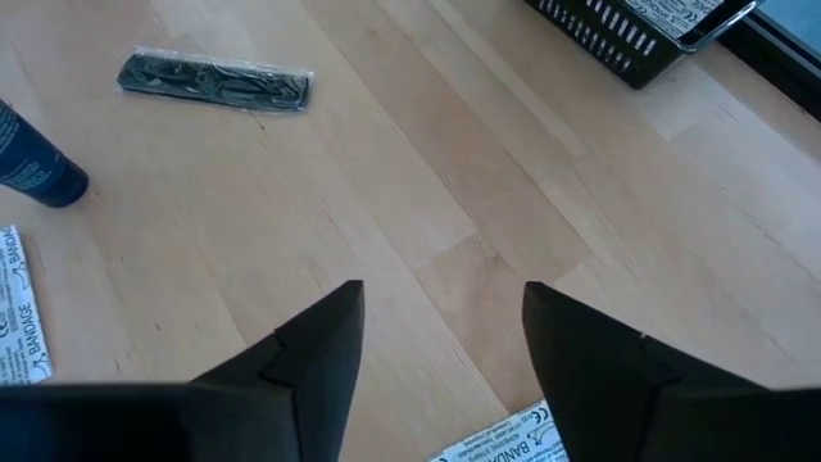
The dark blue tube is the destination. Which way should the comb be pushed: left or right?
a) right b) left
b
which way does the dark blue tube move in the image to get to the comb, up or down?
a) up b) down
a
